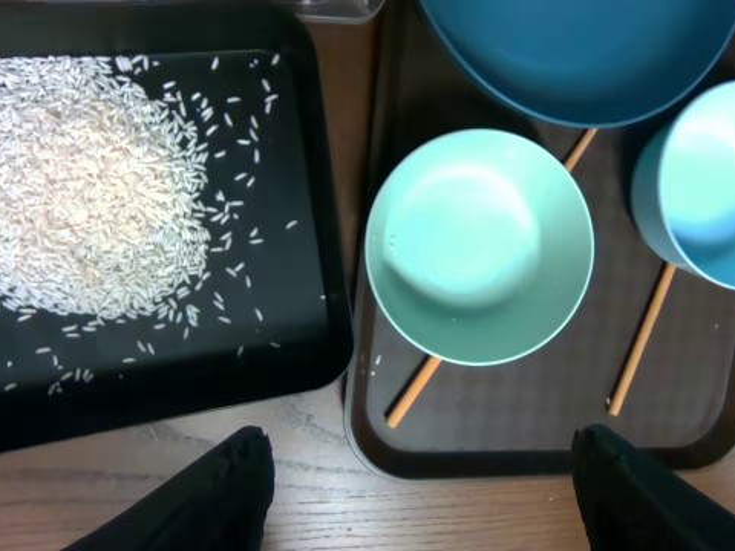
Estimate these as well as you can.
In this image, is the mint-green bowl at x=478, y=239 less than 0.5 m from the tips of the fingers? Answer yes or no.
=> Yes.
how far from the black tray at x=189, y=380 are the gripper tips right now
Answer in a sentence.
=> The gap between the jaw tips and the black tray at x=189, y=380 is about 0.216 m.
